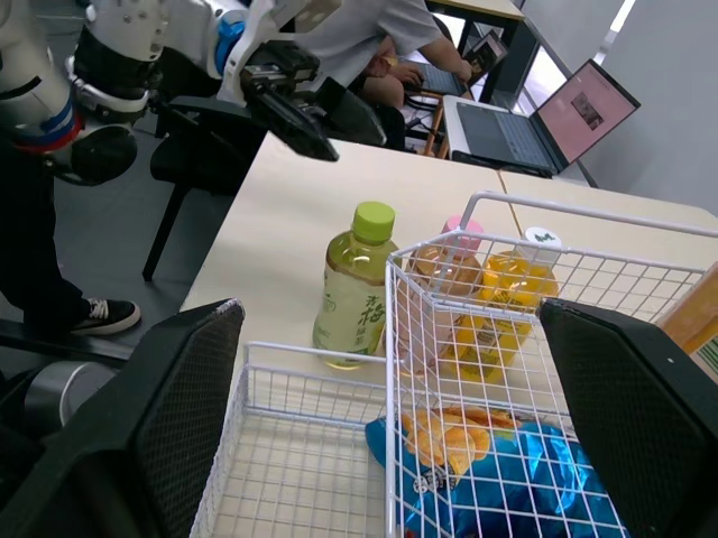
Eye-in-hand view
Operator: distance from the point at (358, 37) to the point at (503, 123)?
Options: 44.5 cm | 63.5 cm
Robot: 44.5 cm
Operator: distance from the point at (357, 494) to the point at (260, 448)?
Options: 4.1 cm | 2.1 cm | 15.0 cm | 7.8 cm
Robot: 7.8 cm
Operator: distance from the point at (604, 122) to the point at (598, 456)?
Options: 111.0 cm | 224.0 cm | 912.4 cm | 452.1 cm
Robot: 111.0 cm
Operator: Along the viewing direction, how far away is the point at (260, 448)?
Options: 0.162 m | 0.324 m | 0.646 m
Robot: 0.324 m
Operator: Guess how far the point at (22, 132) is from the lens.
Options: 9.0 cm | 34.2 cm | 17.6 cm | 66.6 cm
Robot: 34.2 cm
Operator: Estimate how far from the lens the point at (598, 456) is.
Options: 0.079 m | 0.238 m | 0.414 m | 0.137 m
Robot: 0.079 m
